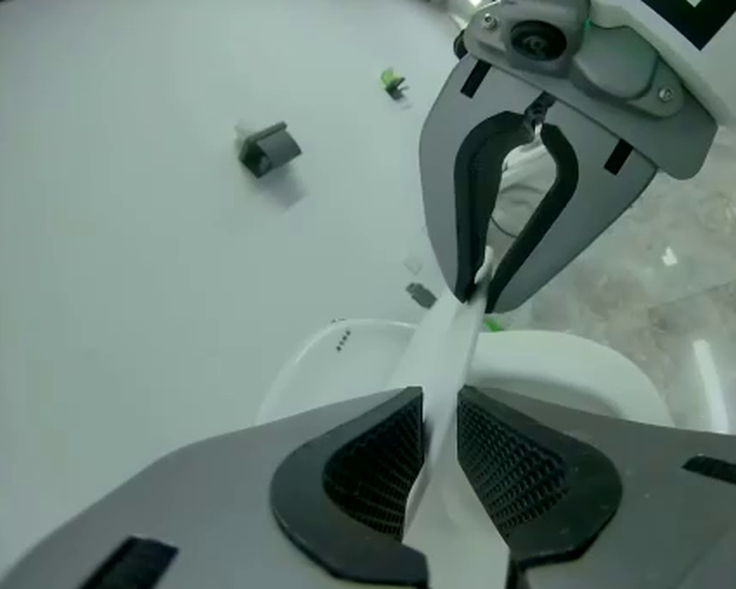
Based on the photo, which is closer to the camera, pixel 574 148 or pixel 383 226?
pixel 574 148

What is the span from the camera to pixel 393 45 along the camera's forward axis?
5.291ft

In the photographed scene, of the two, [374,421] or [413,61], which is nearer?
[374,421]

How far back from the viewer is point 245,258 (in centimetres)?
77.3

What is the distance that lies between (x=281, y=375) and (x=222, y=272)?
407mm

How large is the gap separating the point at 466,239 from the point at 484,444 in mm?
87

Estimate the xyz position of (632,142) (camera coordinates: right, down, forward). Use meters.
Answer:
(0.089, -0.051, 0.051)

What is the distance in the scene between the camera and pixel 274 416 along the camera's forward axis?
0.44 m

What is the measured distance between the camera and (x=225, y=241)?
75.1 centimetres

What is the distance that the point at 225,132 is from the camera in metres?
0.79

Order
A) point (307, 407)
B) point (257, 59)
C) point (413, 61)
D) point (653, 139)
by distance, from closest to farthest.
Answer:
1. point (653, 139)
2. point (307, 407)
3. point (257, 59)
4. point (413, 61)

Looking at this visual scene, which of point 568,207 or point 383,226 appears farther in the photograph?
point 383,226

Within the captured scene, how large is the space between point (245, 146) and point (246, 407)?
765mm

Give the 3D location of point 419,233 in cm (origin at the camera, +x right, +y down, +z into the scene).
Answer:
(24.8, -30.1, 124.1)

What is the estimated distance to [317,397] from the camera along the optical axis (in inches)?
18.61

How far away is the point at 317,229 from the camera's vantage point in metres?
0.93

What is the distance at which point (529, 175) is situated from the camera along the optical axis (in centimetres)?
89.1

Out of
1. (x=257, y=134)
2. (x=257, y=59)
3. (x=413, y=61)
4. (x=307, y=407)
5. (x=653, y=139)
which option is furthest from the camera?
(x=413, y=61)

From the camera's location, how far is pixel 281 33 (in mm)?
982

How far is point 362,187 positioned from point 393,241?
27.4cm

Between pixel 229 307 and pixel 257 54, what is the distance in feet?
3.59

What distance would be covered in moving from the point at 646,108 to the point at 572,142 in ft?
0.10

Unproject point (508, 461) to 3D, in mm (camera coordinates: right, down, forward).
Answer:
(42, 57, 72)
